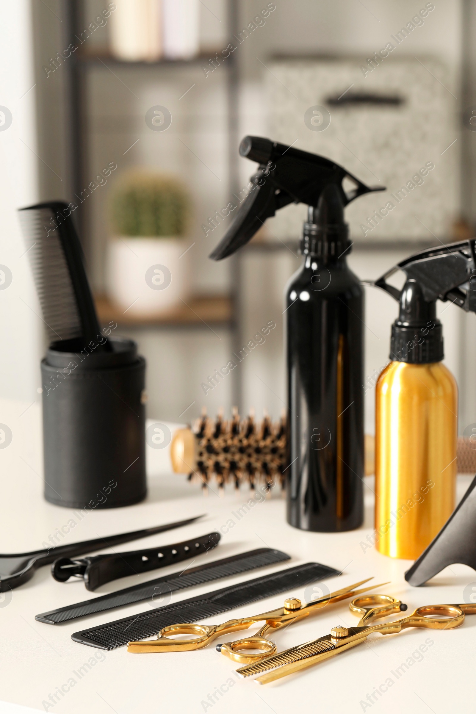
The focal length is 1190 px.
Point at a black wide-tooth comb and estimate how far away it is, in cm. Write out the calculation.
Position in the image: (61, 275)
Opposite edges: (39, 204), (82, 348)
Size in pixels = √((82 − 39)² + (348 − 204)²) = 150 px
Real size ≈ 9.7 cm
Depth = focal length × real size / size in pixels = 1190 × 9.7 / 150 = 77.0 cm
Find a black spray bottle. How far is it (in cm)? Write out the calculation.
Position in the image: (316, 333)
Opposite edges: (293, 148), (336, 530)
Size in pixels = √((336 − 293)² + (530 − 148)²) = 384 px
Real size ≈ 22.4 cm
Depth = focal length × real size / size in pixels = 1190 × 22.4 / 384 = 69.4 cm
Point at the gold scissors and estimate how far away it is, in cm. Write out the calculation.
Position in the image: (242, 623)
Opposite edges: (127, 650), (386, 584)
Size in pixels = √((386 − 127)² + (650 − 584)²) = 267 px
Real size ≈ 13.0 cm
Depth = focal length × real size / size in pixels = 1190 × 13.0 / 267 = 57.9 cm
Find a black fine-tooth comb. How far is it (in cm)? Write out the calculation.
Position in the image: (200, 607)
Opposite edges: (73, 640), (337, 571)
Size in pixels = √((337 − 73)² + (640 − 571)²) = 273 px
Real size ≈ 13.9 cm
Depth = focal length × real size / size in pixels = 1190 × 13.9 / 273 = 60.6 cm
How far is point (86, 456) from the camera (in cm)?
73.7
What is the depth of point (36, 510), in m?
0.75
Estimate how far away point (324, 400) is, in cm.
69.3
